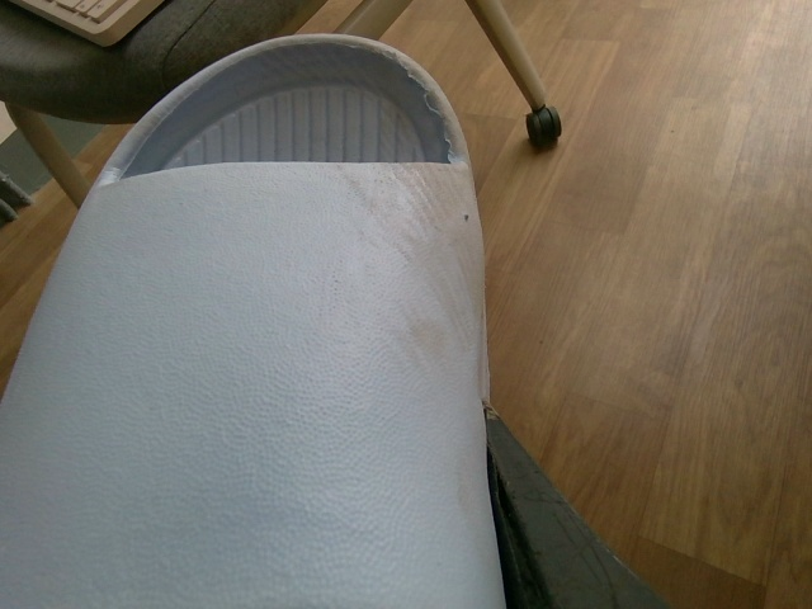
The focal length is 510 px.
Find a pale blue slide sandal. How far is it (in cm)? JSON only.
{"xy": [254, 379], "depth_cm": 6.2}
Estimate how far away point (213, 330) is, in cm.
6.4
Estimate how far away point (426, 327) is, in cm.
7.0
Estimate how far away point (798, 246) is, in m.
0.575
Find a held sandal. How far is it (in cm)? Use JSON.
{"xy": [267, 343], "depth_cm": 6.3}
